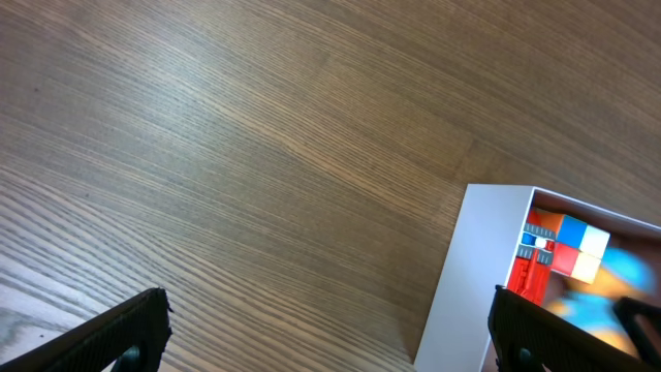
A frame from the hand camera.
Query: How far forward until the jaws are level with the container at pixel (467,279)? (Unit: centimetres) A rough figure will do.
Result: 15
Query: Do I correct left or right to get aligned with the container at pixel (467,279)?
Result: right
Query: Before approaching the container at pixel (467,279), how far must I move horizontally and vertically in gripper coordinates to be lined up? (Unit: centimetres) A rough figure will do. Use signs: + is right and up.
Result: (12, -12)
